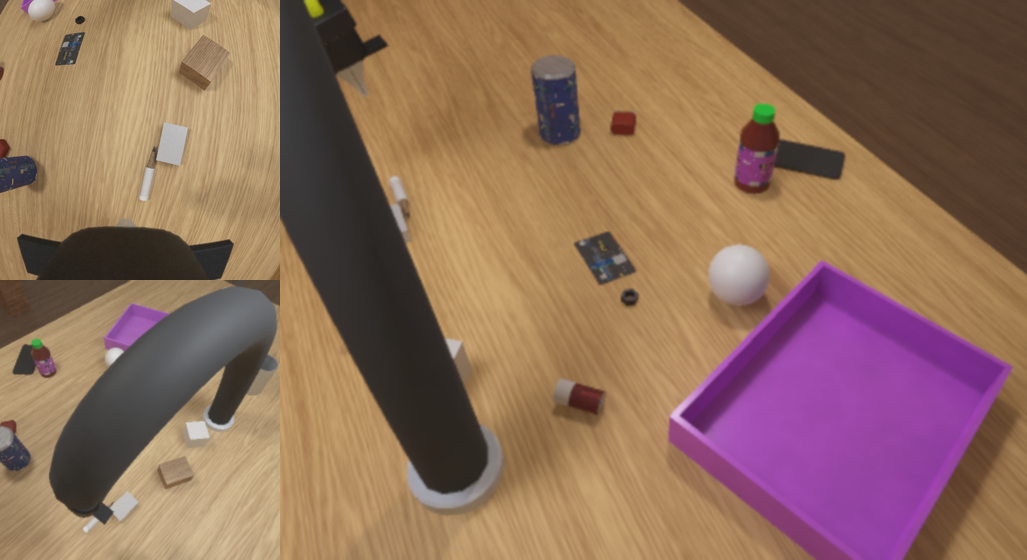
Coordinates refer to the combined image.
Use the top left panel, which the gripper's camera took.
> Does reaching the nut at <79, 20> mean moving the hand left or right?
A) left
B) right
A
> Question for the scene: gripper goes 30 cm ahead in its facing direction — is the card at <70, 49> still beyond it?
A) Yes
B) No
B
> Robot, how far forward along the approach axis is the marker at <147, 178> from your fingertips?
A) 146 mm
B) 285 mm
A
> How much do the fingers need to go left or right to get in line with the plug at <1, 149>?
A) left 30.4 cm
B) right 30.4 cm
A
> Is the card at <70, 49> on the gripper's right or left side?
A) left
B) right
A
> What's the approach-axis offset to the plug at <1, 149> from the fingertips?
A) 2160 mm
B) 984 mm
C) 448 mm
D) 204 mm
D
